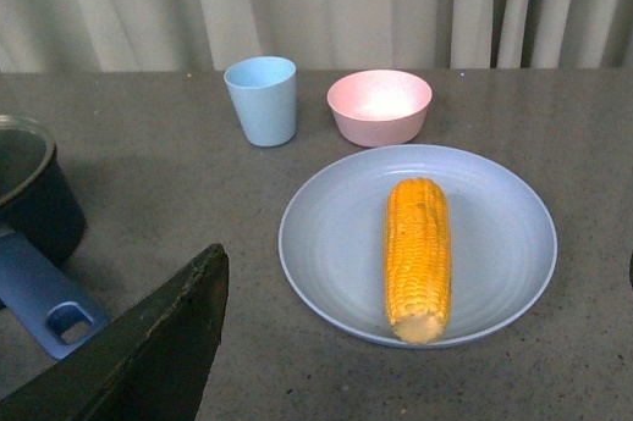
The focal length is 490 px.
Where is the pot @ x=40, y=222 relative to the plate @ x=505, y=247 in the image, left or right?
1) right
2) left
2
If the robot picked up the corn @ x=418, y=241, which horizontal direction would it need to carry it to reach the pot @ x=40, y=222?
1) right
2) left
2
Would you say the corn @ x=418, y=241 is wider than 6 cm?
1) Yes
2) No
2
